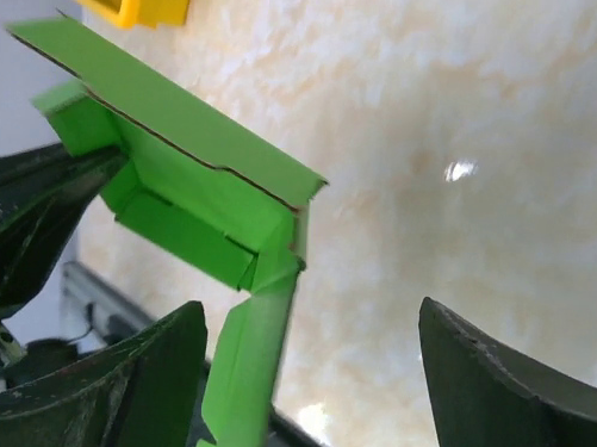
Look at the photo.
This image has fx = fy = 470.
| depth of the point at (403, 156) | 275 mm |
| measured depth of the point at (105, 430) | 75 mm |
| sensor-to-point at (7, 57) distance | 663 mm |
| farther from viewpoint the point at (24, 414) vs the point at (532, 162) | the point at (532, 162) |
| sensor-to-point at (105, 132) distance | 189 mm |
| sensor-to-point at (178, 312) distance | 127 mm |
